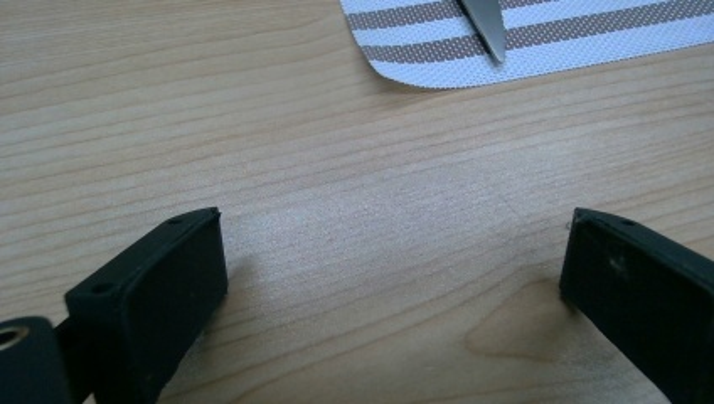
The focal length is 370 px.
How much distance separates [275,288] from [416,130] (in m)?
0.068

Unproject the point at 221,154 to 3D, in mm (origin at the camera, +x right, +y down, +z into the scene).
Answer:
(-44, -16, 118)

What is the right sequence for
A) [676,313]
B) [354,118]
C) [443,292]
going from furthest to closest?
[354,118]
[443,292]
[676,313]

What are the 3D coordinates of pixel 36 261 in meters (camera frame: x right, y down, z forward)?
(-0.090, 0.017, 0.102)

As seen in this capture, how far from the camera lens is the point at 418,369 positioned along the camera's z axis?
0.296 ft

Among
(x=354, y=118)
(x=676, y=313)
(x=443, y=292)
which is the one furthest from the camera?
(x=354, y=118)

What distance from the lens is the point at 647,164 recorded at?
0.385 feet

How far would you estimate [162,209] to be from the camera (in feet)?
0.358

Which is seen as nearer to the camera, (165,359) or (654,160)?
(165,359)

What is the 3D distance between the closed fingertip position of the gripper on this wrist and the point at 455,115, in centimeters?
4.6

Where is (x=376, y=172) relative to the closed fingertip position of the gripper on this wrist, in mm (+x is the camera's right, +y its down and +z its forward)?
(-4, -17, 2)

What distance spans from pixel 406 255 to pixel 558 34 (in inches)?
4.38

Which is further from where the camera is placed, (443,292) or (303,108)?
(303,108)

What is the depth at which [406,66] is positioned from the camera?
0.430ft

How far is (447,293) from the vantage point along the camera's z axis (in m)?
0.098

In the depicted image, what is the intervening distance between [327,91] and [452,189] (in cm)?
5.6

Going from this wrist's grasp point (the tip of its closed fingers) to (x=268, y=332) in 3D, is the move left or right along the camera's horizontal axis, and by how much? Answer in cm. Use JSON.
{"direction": "left", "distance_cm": 3.2}

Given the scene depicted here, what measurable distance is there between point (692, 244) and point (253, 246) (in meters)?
0.127

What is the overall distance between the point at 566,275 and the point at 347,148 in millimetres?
72

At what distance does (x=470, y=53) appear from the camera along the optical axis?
13.8 cm

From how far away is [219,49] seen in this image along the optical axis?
139 millimetres

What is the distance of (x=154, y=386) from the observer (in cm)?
6.2

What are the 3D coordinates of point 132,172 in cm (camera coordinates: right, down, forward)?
(-7.1, -1.0, 11.5)

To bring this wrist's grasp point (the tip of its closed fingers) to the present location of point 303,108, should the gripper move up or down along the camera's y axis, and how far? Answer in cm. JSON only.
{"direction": "up", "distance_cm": 4.0}

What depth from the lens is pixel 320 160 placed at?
4.61 inches

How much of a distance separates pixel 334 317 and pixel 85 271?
2.78 inches

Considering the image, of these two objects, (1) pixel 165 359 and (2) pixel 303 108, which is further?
(2) pixel 303 108
